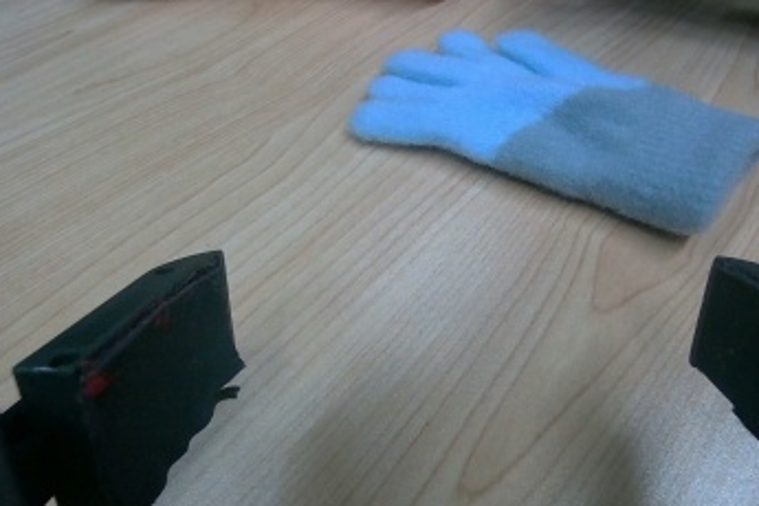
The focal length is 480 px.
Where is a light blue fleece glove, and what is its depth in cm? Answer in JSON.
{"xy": [590, 133], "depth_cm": 15.1}
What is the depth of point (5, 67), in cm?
22.3
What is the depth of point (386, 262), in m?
0.14
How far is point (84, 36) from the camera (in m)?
0.24
